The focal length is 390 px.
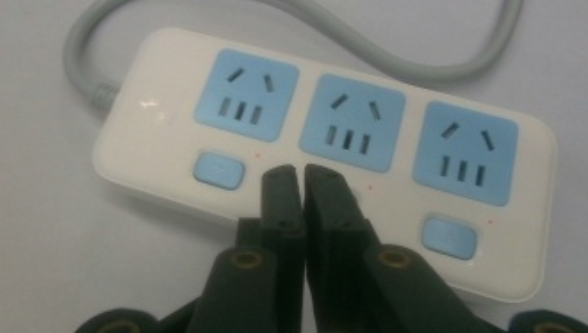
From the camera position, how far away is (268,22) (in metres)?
0.193

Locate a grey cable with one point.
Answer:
(387, 56)

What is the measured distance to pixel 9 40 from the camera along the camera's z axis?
0.611ft

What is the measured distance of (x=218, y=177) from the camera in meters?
0.139

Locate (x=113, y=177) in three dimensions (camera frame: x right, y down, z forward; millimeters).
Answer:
(-67, 4, 138)

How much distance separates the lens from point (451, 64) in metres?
0.188

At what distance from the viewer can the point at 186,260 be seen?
0.517 feet

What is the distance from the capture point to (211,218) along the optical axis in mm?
140

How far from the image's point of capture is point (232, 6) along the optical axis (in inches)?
7.70

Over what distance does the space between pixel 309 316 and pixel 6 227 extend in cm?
13.6

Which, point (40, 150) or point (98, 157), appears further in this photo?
point (40, 150)

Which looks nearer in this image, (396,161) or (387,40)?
(396,161)

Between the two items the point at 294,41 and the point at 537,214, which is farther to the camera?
the point at 294,41

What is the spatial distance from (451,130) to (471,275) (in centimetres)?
5.1

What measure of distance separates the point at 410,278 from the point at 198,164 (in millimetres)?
94

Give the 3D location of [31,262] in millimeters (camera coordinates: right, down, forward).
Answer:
(-111, 41, 155)

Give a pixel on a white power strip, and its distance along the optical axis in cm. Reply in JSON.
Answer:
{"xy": [155, 109], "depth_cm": 14.6}

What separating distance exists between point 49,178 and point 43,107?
36 millimetres

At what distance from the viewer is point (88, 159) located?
169 millimetres
